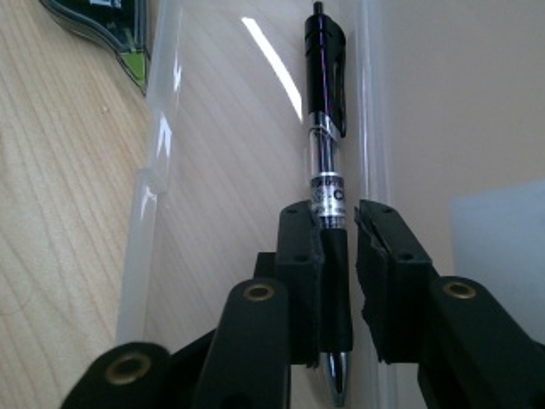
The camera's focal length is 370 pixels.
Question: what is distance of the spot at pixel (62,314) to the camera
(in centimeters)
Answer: Around 12.0 centimeters.

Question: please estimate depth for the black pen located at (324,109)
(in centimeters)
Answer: Around 13.4 centimeters.

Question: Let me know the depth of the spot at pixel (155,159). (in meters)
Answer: Around 0.135 meters.

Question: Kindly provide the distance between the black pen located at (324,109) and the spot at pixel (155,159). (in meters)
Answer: Around 0.063 meters.

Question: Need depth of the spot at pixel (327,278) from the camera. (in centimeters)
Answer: Around 9.5 centimeters.

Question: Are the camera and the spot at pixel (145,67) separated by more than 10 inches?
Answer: No.

